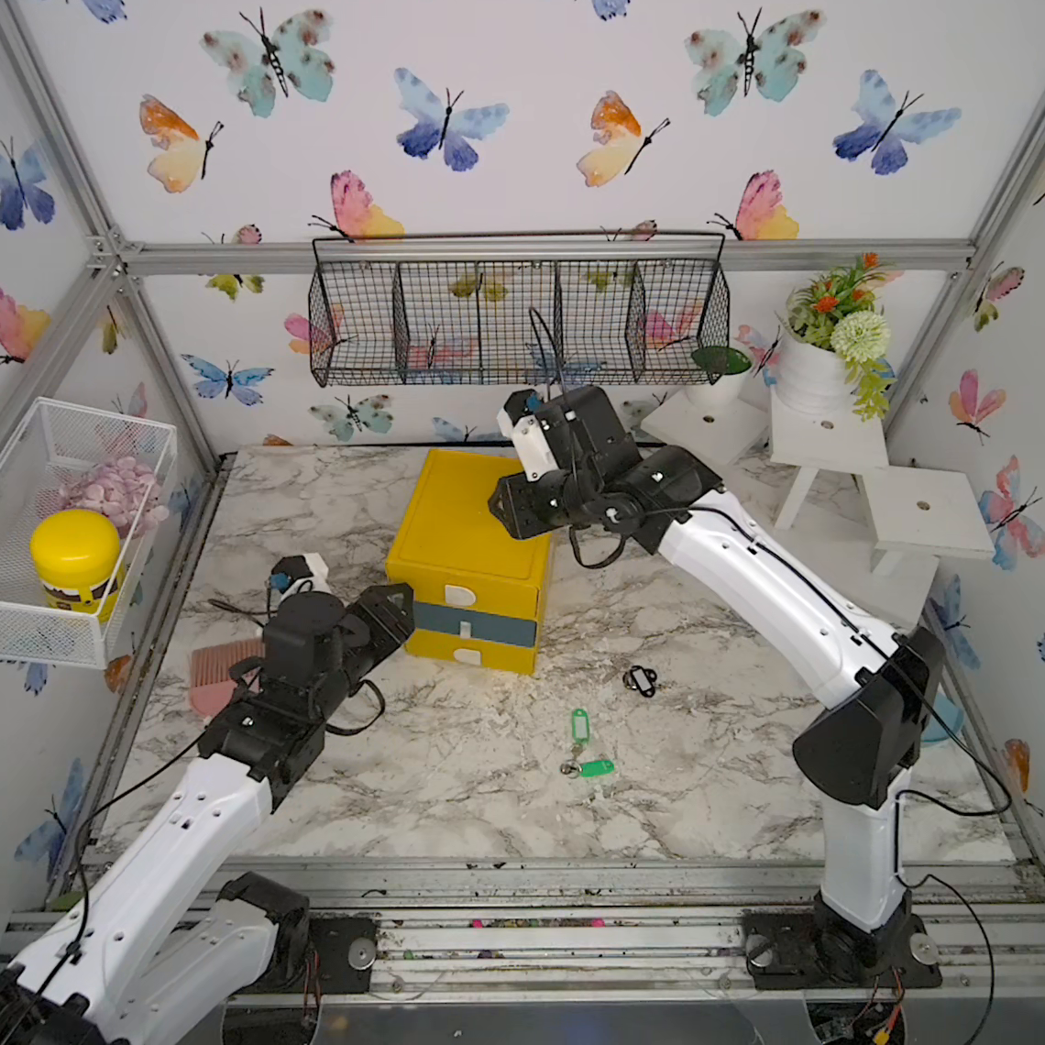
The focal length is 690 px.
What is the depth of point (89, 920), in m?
0.435
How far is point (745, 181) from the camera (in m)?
0.918
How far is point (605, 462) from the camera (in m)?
0.602
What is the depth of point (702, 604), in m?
1.048
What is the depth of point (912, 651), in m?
0.492
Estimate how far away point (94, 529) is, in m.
0.664
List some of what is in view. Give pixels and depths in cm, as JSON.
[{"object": "black key ring bunch", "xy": [641, 678], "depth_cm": 96.3}, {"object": "green tag key bunch", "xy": [574, 768], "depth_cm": 88.4}, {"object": "small white pot green plant", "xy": [721, 368], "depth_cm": 103.8}, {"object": "pink flower bunch", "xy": [121, 489], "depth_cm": 70.1}, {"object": "white tiered step shelf", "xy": [881, 533], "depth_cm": 92.9}, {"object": "yellow lidded jar", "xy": [75, 552], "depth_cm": 64.6}]
